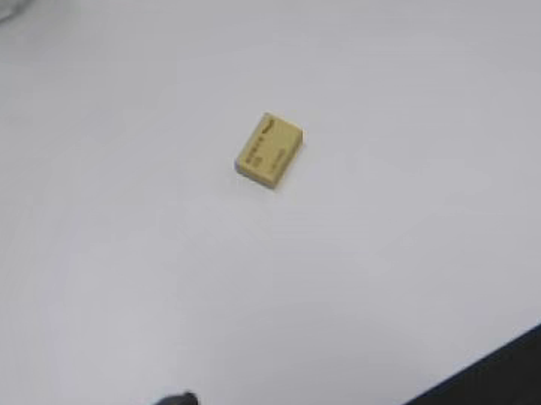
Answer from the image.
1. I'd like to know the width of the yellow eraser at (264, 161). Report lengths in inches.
About 0.8 in.
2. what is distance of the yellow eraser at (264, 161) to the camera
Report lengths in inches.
About 12.9 in.
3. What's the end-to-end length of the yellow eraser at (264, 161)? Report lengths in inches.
About 1.2 in.
